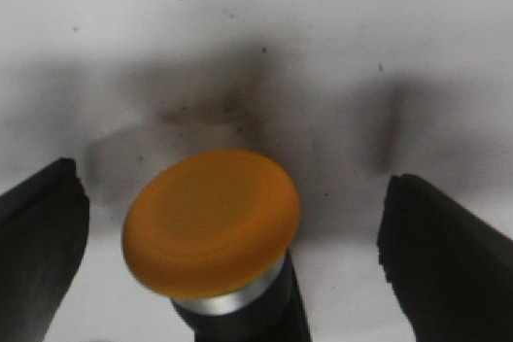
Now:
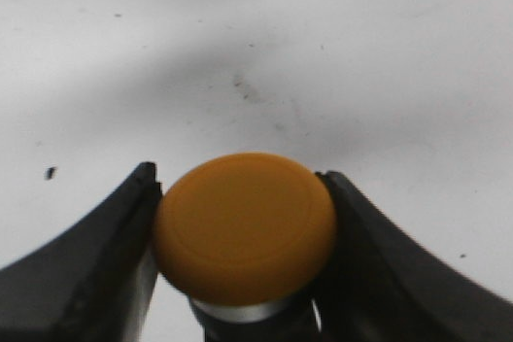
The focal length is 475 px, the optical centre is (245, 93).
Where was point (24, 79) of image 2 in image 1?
out of view
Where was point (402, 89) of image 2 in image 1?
[488, 147]
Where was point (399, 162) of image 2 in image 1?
hidden
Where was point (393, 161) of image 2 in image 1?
hidden
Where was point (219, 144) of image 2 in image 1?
hidden
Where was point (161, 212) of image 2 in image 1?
on the gripper
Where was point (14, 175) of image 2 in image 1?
out of view
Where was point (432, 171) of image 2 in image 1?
hidden
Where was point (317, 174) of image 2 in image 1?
on the gripper
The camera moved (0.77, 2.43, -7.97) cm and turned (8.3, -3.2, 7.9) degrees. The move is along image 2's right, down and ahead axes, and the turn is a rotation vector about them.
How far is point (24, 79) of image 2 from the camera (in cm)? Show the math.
In image 1: out of view, so can't triangulate
Depth by eye ≈ 18.7 cm
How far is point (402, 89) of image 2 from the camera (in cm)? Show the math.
In image 1: (488, 147)
Lens distortion: small
Corrected for the turn = (488, 147) rotated by (-8.3, 3.2, -7.9) degrees = (539, 183)
Shift in x = 539 - 402 = 137 px
Pixels from centre = 539 - 245 = 294 px
Depth = (focal length × move right - pixels from centre × move ahead) / shift = (475 × 0.77 - 294 × (-7.97)) / 137 = (365.75 - (-2343.18)) / 137 = 2708.93 / 137 = 19.8 cm
